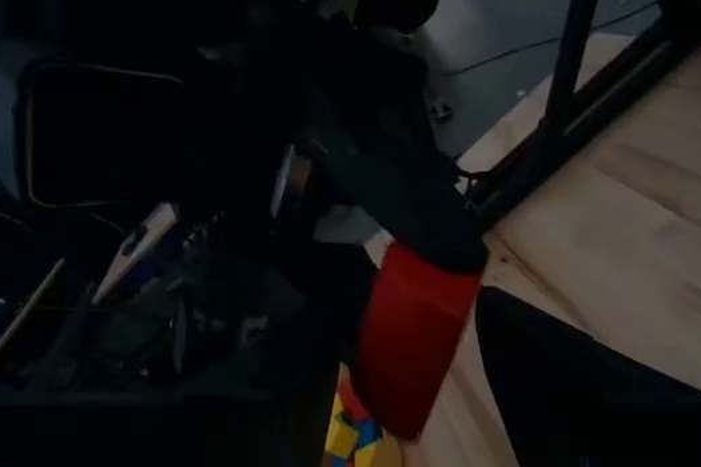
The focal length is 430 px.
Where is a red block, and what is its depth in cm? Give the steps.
Position in the image: (409, 335)
Endpoints: (375, 416), (433, 266)
Size in pixels = √((433 − 375)² + (416 − 266)²) = 161 px
Actual size ≈ 3.1 cm
Distance from the camera = focal length × actual size ÷ size in pixels = 430 × 3.1 ÷ 161 = 8.3 cm
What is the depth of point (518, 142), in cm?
64.2
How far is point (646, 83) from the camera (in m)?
0.54
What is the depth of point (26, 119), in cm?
11.3
